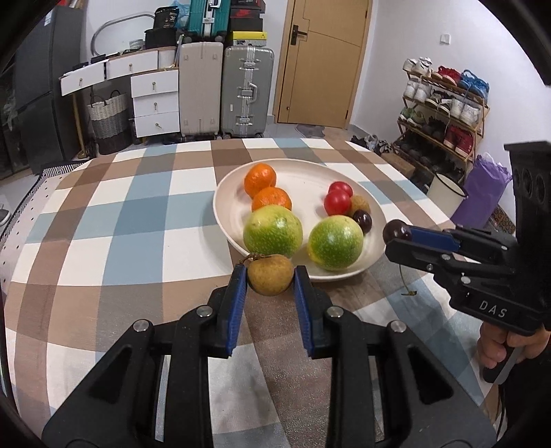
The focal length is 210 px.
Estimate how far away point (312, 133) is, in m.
1.91
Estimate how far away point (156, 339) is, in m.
0.06
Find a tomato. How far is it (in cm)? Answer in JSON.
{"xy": [337, 203], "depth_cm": 23.1}
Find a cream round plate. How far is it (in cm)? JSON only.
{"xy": [307, 181], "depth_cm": 30.1}
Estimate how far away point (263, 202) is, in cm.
20.4
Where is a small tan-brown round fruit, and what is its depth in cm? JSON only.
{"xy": [270, 274], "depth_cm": 11.0}
